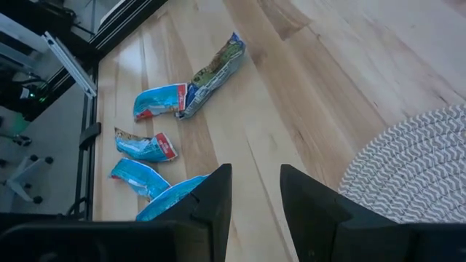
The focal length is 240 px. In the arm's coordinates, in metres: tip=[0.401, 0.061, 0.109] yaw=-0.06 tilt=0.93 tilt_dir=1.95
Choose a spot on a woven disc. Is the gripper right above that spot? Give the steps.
Woven disc: pixel (403, 180)
Spot straight below the gripper: (315, 207)
Offset right in the picture ~ 0.066 m
Offset up in the picture ~ 0.013 m
Picture right, in the arm's axes = (cos(yaw), sin(yaw)) = (cos(-0.06), sin(-0.06)) = (0.998, -0.060)
Picture up, in the arm's axes = (-sin(yaw), cos(yaw)) = (0.060, 0.998)
Move = offset right * picture right + offset up * picture up = 0.066 * (0.998, -0.060) + 0.013 * (0.060, 0.998) = (0.067, 0.009) m
New position = tip + move = (0.401, 0.061) + (0.067, 0.009) = (0.468, 0.070) m
Distance to move = sqrt(0.067**2 + 0.009**2) = 0.068 m
Lined up (within 0.02 m)? 0.068 >= 0.02, so no
